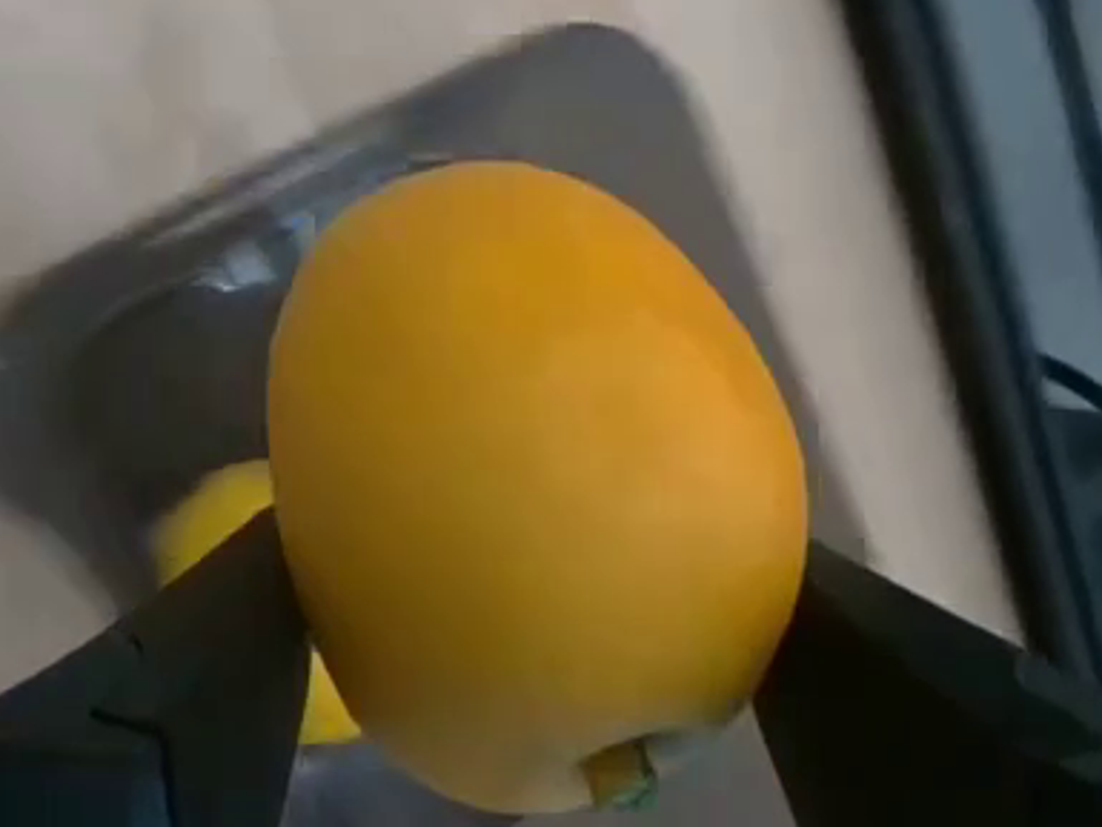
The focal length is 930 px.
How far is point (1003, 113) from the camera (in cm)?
131.6
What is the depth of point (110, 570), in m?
0.223
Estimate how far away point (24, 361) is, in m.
0.213
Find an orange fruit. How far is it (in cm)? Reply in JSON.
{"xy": [539, 482], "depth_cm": 7.6}
